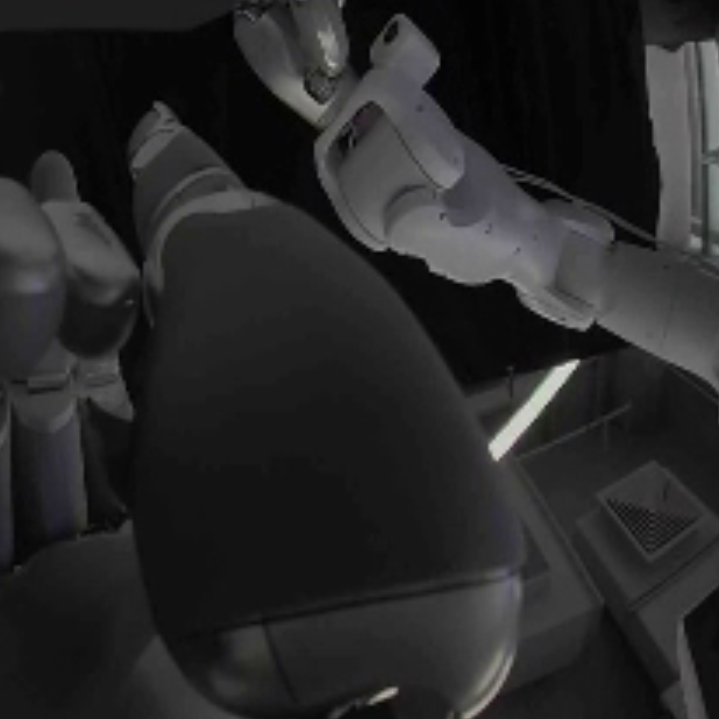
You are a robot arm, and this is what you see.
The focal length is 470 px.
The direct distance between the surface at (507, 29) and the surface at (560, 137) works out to 0.33 m.
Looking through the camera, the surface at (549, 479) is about 2.75 m away.
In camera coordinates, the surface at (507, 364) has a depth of 1.57 m.
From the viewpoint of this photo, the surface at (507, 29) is 1.41 m away.
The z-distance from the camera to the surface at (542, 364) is 1.60 m.
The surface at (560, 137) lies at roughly 1.52 m from the camera.
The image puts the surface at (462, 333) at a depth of 1.48 m.
